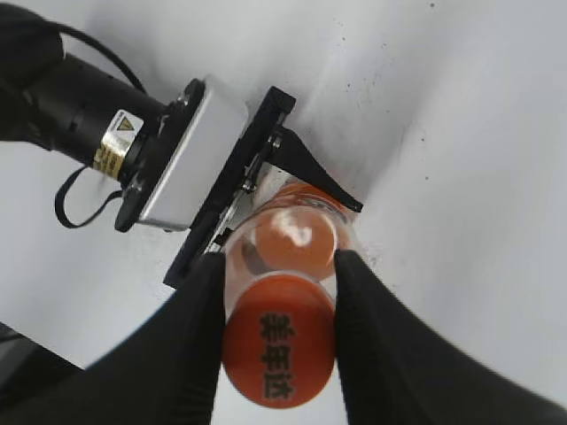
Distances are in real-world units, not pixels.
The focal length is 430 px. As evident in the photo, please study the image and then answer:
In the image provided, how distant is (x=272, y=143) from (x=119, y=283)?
0.192m

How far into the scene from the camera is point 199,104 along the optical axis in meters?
0.197

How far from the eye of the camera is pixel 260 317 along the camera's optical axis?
10.5 cm

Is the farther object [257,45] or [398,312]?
[257,45]

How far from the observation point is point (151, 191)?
20.0 centimetres

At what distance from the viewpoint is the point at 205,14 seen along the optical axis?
33.3 cm

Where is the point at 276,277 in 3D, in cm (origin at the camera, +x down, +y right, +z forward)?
(2.1, -0.2, 11.1)

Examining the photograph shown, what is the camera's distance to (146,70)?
343 millimetres

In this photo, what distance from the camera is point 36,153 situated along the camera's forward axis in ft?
1.181

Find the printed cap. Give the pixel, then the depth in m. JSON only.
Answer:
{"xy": [279, 350], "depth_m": 0.105}

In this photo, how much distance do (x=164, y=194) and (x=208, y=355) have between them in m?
0.117

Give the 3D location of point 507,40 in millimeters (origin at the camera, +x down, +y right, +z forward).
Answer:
(-110, 157, 311)

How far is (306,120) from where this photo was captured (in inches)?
13.18

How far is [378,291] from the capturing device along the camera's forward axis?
9.5cm

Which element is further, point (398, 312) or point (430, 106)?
point (430, 106)

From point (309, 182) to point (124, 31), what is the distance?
0.193m
